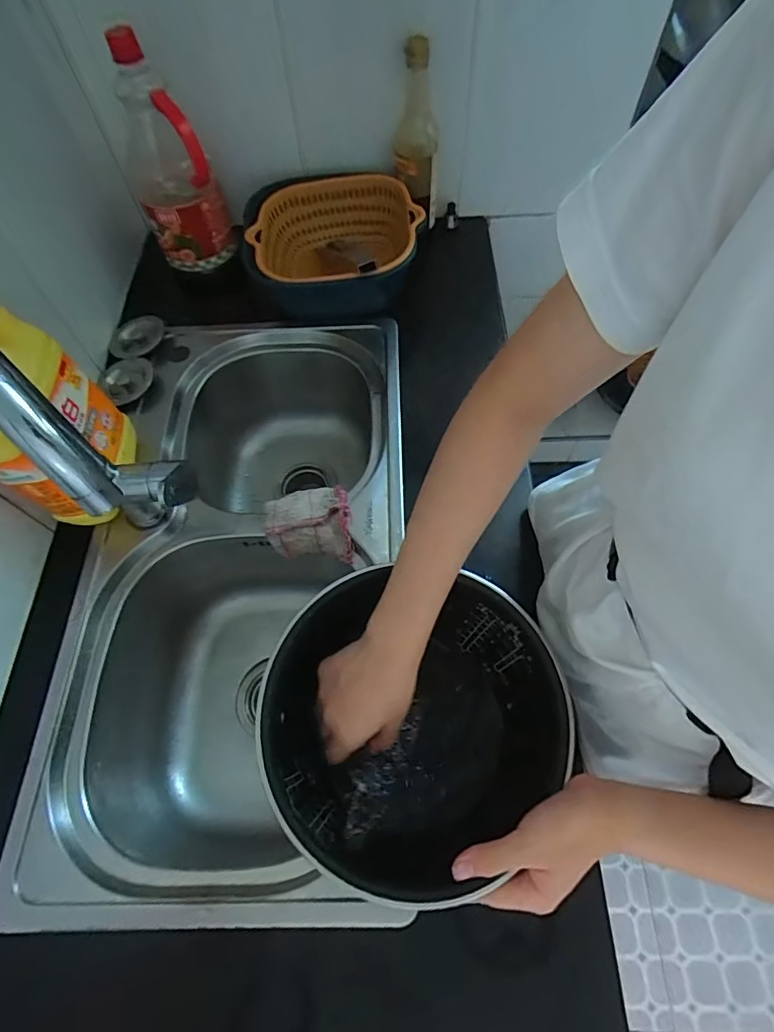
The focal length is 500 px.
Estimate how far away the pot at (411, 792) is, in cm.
42.1
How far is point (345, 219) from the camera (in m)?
0.680
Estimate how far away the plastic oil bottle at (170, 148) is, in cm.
64.0
